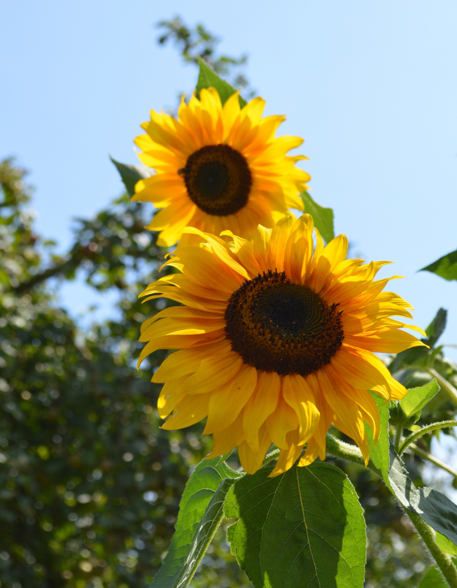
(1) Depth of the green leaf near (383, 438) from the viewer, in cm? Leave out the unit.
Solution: 48.3
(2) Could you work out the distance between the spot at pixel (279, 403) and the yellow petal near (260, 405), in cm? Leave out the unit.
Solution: 1.3
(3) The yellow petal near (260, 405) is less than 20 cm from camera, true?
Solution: no
